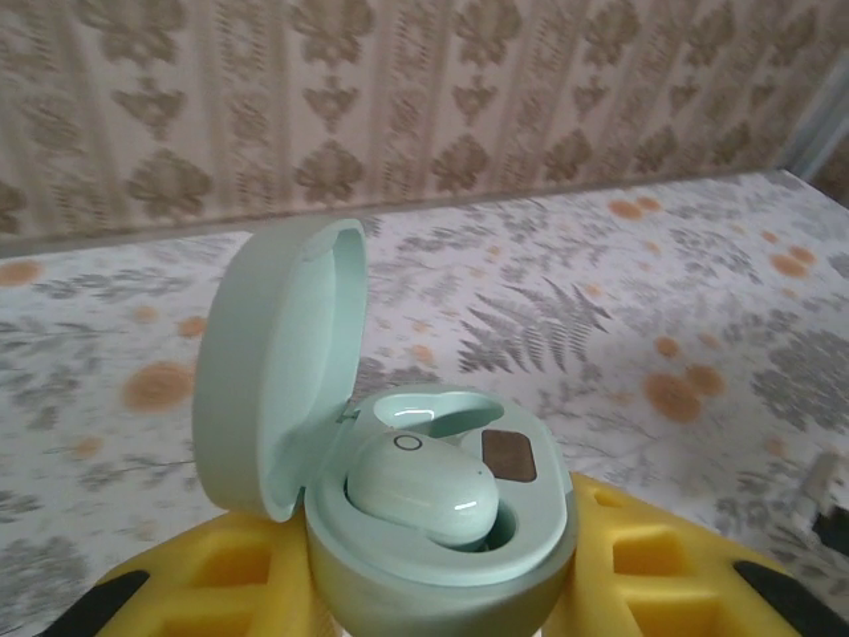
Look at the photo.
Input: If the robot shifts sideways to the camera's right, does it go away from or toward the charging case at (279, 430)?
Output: Away from
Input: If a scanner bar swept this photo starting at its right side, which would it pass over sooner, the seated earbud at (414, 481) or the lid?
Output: The seated earbud
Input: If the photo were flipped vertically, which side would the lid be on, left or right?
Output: Left
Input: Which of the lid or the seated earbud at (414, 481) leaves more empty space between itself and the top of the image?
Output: The seated earbud
